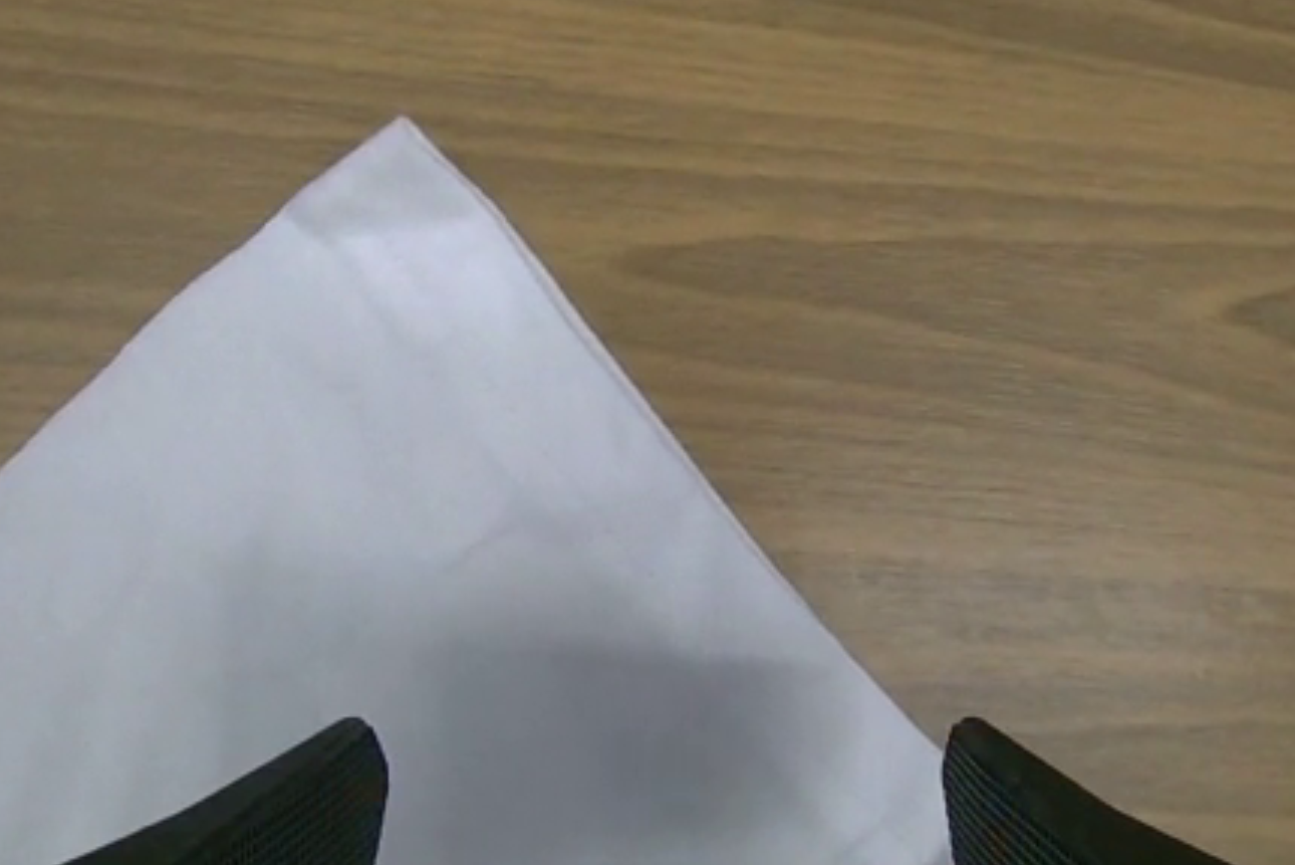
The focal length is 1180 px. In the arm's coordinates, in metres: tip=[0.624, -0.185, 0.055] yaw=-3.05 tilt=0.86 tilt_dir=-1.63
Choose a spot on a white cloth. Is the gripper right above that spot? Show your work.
White cloth: pixel (338, 525)
Spot straight below the gripper: (633, 721)
Gap right in the picture ≈ -0.042 m
Gap up in the picture ≈ 0.029 m
Picture right, in the arm's axes = (cos(yaw), sin(yaw)) = (cos(-3.05), sin(-3.05)) = (-0.996, -0.091)
Picture up, in the arm's axes = (-sin(yaw), cos(yaw)) = (0.091, -0.996)
Move = gap right × picture right + gap up × picture up = -0.042 × (-0.996, -0.091) + 0.029 × (0.091, -0.996) = (0.044, -0.025) m
Target = tip + move = (0.624, -0.185) + (0.044, -0.025) = (0.668, -0.210) m
Length of the move = √(0.044² + (-0.025)²) = 0.051 m
Lined up (within 0.02 m)? 0.051 ≥ 0.02, so no
